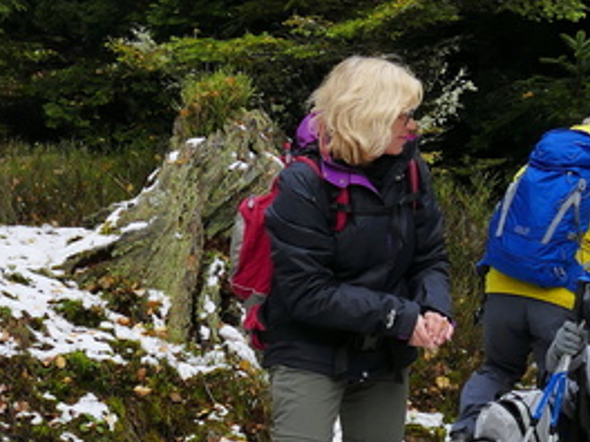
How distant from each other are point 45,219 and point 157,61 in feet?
5.24

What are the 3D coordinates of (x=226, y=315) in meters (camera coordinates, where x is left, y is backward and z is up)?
(0.41, -7.13, -0.57)

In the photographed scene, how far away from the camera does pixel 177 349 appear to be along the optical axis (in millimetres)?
6577

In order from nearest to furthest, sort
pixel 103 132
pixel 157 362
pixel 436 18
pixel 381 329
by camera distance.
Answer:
pixel 381 329
pixel 157 362
pixel 436 18
pixel 103 132

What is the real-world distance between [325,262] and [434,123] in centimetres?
589

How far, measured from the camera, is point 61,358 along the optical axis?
6.07 meters

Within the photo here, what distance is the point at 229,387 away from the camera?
21.2 ft

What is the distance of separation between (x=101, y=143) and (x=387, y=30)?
3442mm

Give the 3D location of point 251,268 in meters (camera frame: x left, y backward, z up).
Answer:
(0.16, -4.17, -0.17)

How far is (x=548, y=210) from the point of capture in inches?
219

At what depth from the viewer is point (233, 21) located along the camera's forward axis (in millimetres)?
10656

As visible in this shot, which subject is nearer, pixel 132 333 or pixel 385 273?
pixel 385 273

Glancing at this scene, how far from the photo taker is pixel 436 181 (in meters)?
10.1

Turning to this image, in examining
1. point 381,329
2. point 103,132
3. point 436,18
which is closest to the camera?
point 381,329

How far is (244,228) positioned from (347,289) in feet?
1.42

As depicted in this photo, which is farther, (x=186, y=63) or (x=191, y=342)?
(x=186, y=63)

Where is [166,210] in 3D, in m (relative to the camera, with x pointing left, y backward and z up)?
(0.77, -7.08, 0.06)

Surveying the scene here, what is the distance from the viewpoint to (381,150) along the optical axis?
4011mm

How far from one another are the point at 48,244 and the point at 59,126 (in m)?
5.15

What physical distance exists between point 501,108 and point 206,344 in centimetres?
504

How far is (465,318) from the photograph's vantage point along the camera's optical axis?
832 cm

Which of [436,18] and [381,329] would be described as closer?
[381,329]

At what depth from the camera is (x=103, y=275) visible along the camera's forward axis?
699cm
